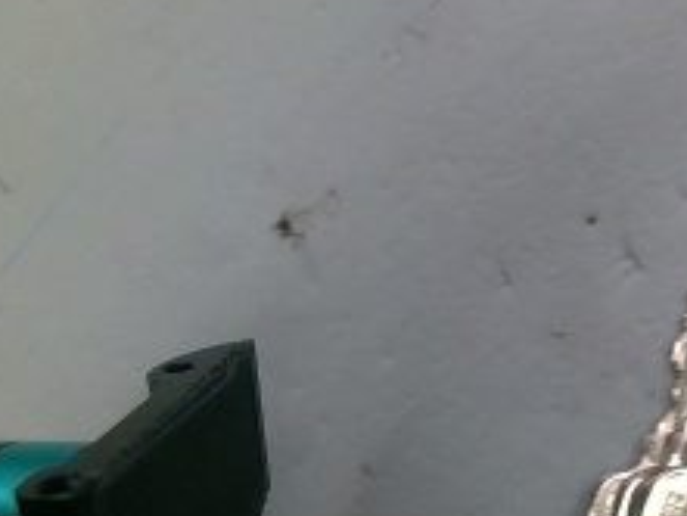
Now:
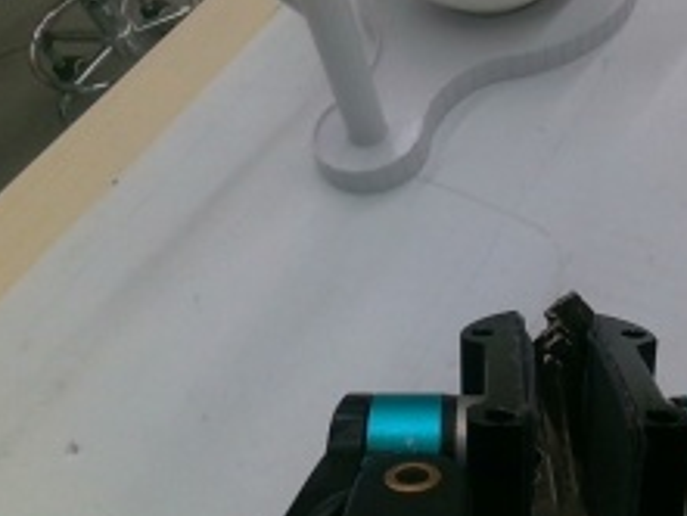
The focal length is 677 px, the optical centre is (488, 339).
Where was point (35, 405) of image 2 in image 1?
out of view
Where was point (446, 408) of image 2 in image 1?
on the gripper
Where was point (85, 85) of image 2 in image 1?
out of view
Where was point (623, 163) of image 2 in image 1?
out of view
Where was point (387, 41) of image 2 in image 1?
out of view
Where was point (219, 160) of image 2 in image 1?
out of view
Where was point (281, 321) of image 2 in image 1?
out of view
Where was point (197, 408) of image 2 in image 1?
out of view
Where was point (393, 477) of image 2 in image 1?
on the gripper
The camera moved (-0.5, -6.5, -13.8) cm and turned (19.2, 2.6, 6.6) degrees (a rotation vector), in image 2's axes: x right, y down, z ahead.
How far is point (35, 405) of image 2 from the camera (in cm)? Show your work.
Match in image 1: out of view, so can't triangulate
Depth ~ 30.3 cm
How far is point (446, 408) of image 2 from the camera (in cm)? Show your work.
Match in image 1: it moves with the camera, so can't triangulate
Depth ~ 8.7 cm
